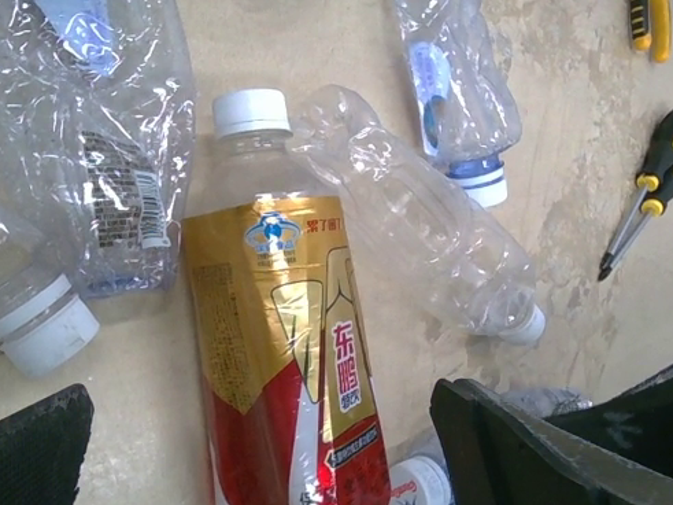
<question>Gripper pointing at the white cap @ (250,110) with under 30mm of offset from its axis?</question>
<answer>Yes</answer>
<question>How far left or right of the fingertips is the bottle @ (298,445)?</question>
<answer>5mm to the right</answer>
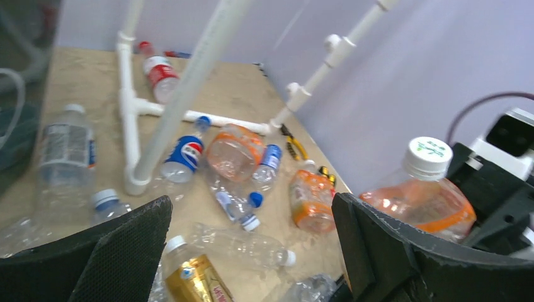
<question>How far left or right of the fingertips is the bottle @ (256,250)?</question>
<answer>20mm to the left</answer>
